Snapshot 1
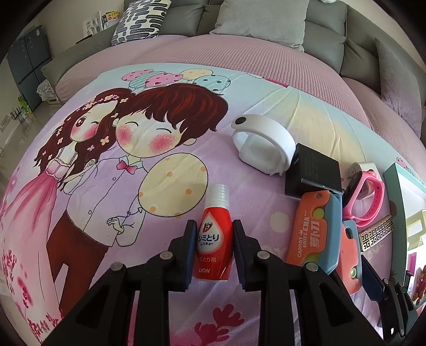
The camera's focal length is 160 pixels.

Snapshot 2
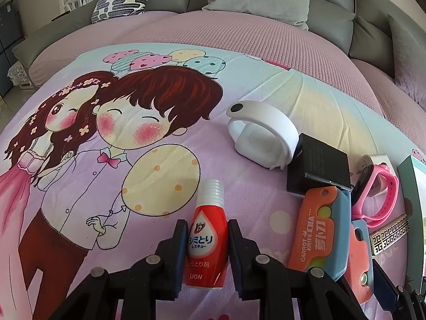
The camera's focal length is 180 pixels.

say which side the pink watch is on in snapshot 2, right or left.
right
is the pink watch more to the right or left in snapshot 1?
right
